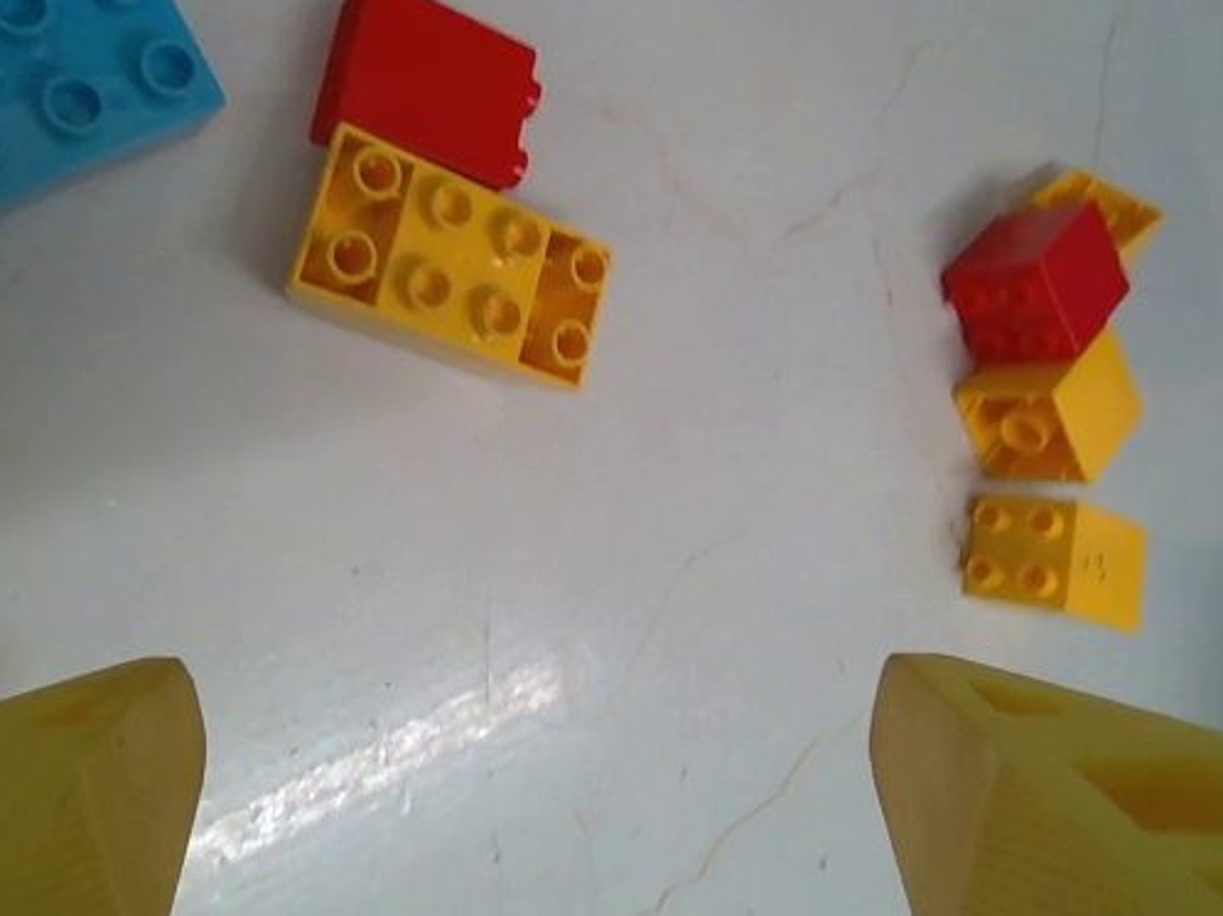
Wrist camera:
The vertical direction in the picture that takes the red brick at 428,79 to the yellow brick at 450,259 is down.
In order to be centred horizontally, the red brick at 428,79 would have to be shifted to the right.
